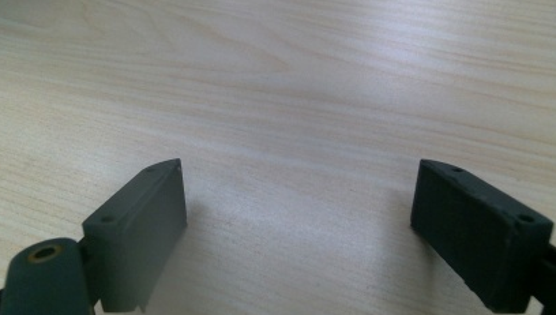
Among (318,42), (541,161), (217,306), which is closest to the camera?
(217,306)

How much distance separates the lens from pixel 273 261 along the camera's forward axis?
97 mm

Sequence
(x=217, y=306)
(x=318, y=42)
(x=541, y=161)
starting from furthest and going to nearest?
(x=318, y=42)
(x=541, y=161)
(x=217, y=306)

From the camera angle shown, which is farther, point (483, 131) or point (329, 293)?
point (483, 131)

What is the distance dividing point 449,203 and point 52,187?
130 millimetres

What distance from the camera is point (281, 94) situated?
0.428ft

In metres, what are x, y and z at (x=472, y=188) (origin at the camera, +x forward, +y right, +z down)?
(0.070, 0.046, 0.007)

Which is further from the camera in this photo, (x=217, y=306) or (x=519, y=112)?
(x=519, y=112)

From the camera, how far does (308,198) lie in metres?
0.107

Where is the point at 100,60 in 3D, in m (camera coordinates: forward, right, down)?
(0.138, -0.084, -0.046)

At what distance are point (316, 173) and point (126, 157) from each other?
74 mm

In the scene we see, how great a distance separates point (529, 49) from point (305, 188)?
5.42 inches

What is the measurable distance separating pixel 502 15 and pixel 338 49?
3.79 inches

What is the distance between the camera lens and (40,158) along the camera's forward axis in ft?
0.368

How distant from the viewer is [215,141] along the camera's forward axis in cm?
11.8

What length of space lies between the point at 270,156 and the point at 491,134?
0.092 metres

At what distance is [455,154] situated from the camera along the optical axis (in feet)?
0.387

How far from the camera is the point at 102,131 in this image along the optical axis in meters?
0.119

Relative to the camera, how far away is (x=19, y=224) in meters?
0.100

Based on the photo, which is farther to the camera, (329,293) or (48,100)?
(48,100)

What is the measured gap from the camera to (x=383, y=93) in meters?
0.133

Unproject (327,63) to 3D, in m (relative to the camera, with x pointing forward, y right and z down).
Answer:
(0.141, 0.024, -0.045)
